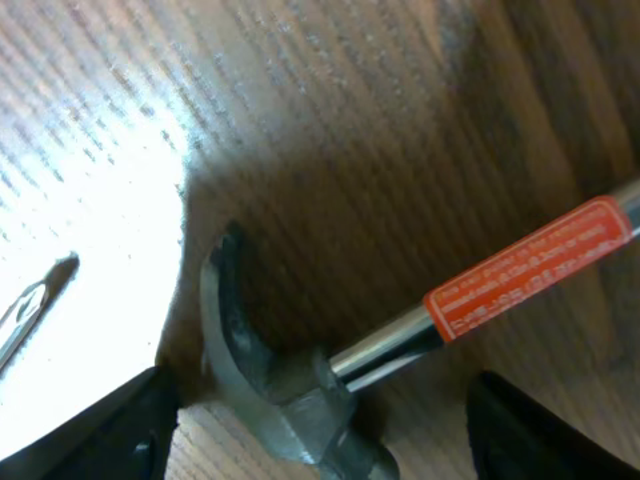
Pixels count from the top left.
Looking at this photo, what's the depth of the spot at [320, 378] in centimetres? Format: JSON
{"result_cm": 7.9}
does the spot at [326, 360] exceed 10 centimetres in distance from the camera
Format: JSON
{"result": false}
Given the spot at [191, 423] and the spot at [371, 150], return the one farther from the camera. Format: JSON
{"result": "spot at [191, 423]"}
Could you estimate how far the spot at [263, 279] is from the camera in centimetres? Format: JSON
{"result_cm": 8.7}
